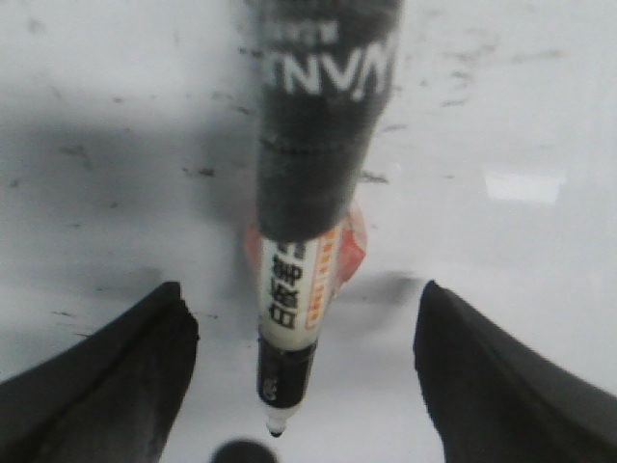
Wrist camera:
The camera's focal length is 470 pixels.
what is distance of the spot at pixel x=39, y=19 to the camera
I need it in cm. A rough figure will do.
9 centimetres.

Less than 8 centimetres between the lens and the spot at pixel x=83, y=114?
no

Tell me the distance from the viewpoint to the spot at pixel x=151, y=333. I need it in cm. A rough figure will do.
Approximately 9 centimetres.

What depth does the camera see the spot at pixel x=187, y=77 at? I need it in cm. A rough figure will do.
Approximately 10 centimetres.

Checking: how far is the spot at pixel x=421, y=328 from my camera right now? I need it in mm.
The spot at pixel x=421, y=328 sits about 117 millimetres away.

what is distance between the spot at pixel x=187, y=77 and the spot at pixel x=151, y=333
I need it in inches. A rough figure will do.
Close to 2 inches.

